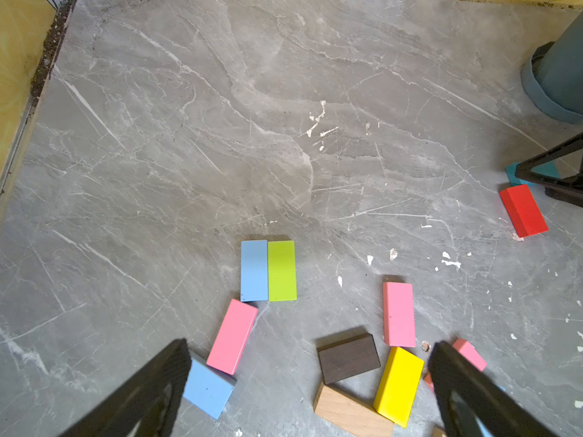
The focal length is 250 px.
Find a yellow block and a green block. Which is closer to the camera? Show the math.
Yellow block: pixel (395, 394), depth ≈ 24.4 cm
Green block: pixel (282, 249), depth ≈ 27.5 cm
Compare the depths: 24.4 < 27.5
Answer: yellow block
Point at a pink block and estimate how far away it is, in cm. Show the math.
Pixel: (227, 349)
Edge pixels: (219, 331), (246, 342)
Span in the image = √((246 − 219)² + (342 − 331)²) = 29 px
Real span ≈ 2.9 cm
Depth = focal length × real span ÷ span in the image = 250 × 2.9 ÷ 29 = 25.0 cm
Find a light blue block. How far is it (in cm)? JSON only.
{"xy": [210, 384], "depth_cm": 23.4}
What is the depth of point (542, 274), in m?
0.305
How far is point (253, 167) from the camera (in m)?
0.317
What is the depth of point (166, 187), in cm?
30.1
